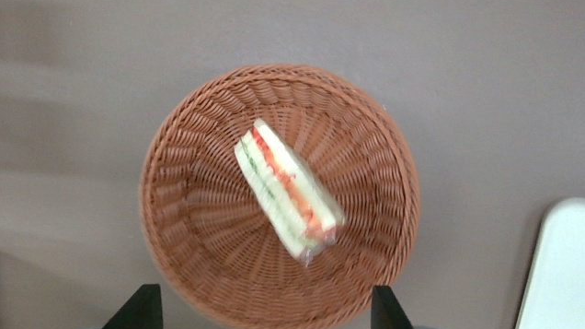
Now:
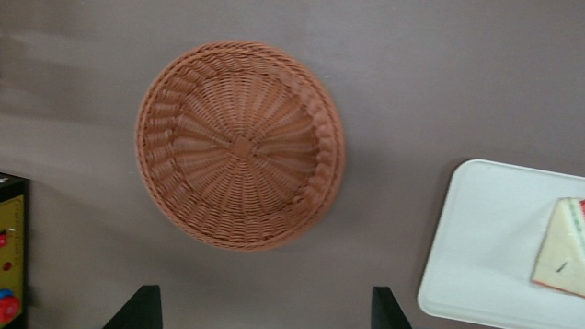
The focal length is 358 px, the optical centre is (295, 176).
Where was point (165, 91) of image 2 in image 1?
[180, 131]
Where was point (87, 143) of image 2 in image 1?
[73, 201]
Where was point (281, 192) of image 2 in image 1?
[330, 255]
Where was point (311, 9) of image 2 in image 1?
[363, 26]
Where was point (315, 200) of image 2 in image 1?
[378, 264]
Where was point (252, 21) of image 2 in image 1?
[289, 42]
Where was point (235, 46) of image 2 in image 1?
[275, 71]
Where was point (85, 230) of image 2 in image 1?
[66, 315]
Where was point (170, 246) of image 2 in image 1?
out of view
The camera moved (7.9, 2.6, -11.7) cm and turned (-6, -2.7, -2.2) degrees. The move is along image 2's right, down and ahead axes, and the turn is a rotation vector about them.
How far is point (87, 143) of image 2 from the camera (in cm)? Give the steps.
Match in image 1: (73, 201)
Lens distortion: small
Corrected for the turn = (73, 201) rotated by (6, 2.7, 2.2) degrees = (96, 155)
Shift in y = 155 - 143 = 12 px
Pixels from centre = 155 - 176 = -21 px
Depth = (focal length * move down - pixels from centre * move ahead) / shift = (358 * 2.6 - (-21) * (-11.7)) / 12 = (930.8 - 245.7) / 12 = 685.1 / 12 = 57.1 cm
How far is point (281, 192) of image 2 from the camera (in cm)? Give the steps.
Match in image 1: (330, 255)
Lens distortion: small
Corrected for the turn = (330, 255) rotated by (6, 2.7, 2.2) degrees = (344, 218)
Shift in x = 344 - 281 = 63 px
Pixels from centre = 344 - 295 = 49 px
Depth = (focal length * move right - pixels from centre * move ahead) / shift = (358 * 7.9 - 49 * (-11.7)) / 63 = (2828.2 - (-573.3)) / 63 = 3401.5 / 63 = 54.0 cm
